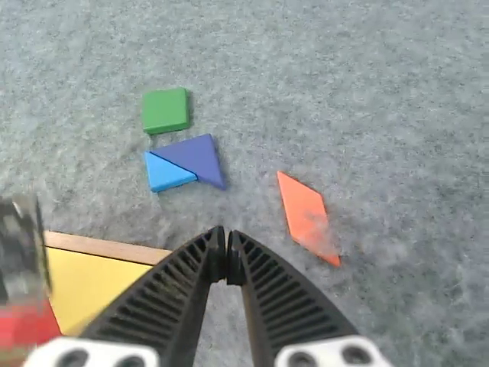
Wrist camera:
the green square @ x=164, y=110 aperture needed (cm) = 4
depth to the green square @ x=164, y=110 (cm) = 28
